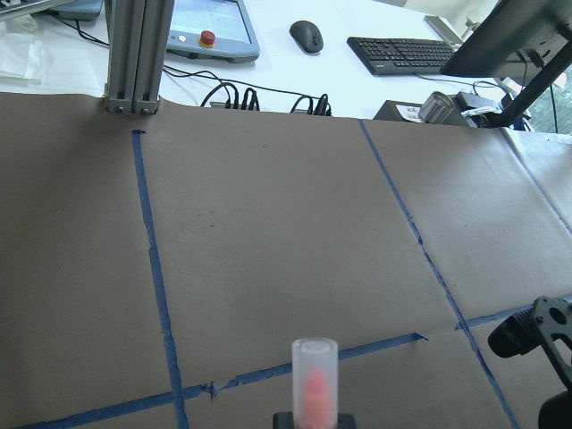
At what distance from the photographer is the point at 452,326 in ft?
1.865

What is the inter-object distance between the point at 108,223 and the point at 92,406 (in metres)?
0.192

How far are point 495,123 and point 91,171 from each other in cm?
99.2

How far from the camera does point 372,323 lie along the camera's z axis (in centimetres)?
52.2

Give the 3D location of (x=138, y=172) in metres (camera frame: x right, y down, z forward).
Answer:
(-0.186, -0.055, 0.522)

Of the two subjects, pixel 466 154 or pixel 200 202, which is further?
pixel 466 154

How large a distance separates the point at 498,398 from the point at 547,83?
0.822 m

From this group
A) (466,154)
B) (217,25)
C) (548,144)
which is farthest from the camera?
(548,144)

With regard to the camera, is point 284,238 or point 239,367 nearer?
point 239,367

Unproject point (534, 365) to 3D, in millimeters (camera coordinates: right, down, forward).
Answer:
(348, 210, 582)

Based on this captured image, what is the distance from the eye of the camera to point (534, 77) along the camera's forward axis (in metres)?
1.025

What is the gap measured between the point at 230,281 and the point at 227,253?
0.037 meters

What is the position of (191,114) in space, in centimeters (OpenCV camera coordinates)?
(-14.0, -15.1, 61.5)

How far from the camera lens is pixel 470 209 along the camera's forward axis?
0.741m

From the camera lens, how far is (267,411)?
0.415 meters

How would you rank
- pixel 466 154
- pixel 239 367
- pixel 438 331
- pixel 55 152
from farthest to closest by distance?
pixel 466 154 → pixel 438 331 → pixel 55 152 → pixel 239 367

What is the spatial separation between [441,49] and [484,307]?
0.987m

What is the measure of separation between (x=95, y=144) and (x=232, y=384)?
336 millimetres

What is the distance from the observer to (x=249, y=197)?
0.568 m

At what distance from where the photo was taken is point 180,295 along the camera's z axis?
452 millimetres

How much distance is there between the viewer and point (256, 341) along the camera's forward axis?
1.488 feet

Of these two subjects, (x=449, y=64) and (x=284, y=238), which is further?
(x=449, y=64)

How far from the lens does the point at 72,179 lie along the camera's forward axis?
483 mm
